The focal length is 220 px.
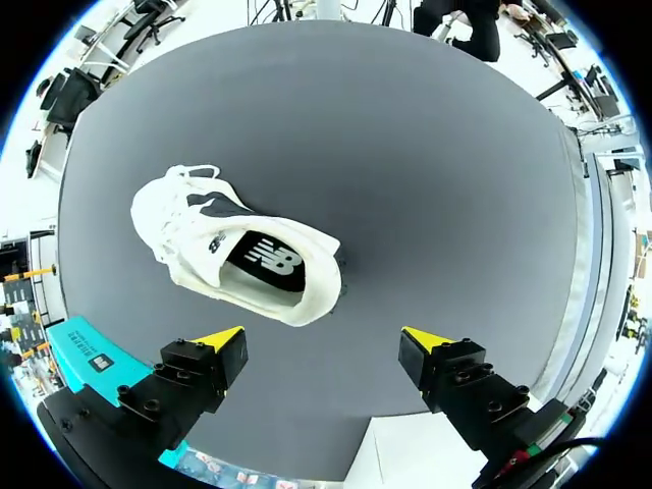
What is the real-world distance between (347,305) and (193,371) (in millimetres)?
205

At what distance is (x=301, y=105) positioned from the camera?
9.15 inches

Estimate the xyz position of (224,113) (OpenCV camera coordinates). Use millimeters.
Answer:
(-140, -192, 236)

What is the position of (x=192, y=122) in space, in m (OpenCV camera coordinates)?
(-0.199, -0.192, 0.238)

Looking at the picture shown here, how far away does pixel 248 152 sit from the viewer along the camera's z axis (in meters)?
0.239

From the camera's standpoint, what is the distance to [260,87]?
0.759 feet

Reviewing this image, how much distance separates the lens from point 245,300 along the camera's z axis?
0.554 ft

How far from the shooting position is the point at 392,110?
229mm

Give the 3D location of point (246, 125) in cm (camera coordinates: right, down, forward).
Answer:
(-10.3, -16.4, 23.7)

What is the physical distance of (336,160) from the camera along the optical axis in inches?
9.33

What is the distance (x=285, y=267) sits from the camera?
20.7cm

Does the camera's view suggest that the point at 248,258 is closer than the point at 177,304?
Yes

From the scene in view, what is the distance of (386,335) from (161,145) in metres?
0.440

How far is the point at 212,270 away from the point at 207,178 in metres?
0.138

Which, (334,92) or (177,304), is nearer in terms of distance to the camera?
(334,92)

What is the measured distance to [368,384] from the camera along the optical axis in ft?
0.847

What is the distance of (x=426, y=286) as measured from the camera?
0.804 ft

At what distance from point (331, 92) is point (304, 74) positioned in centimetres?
5.3

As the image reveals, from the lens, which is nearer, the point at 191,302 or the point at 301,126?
the point at 301,126

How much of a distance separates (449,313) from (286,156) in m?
0.292

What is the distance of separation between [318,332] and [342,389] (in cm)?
10.3

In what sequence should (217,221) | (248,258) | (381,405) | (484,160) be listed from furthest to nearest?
(381,405), (484,160), (248,258), (217,221)

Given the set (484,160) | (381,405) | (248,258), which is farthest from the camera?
(381,405)
